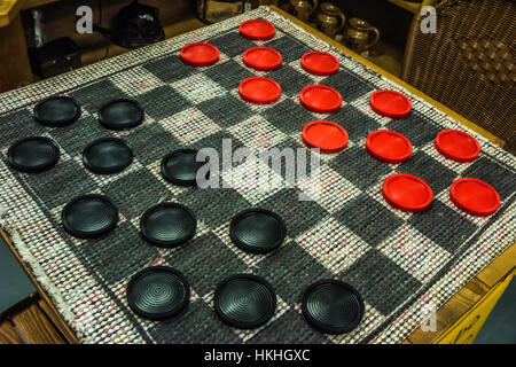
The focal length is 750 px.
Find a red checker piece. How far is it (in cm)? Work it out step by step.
Pixel: (407, 193)
Opposite edges: (383, 185), (431, 200)
Size in pixels = √((431 − 383)² + (200 − 185)²) = 50 px
Actual size ≈ 7.3 cm
Depth = focal length × actual size ÷ size in pixels = 750 × 7.3 ÷ 50 = 109.5 cm
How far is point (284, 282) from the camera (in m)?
0.969
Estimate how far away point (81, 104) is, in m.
1.193
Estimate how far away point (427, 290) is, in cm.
97.9
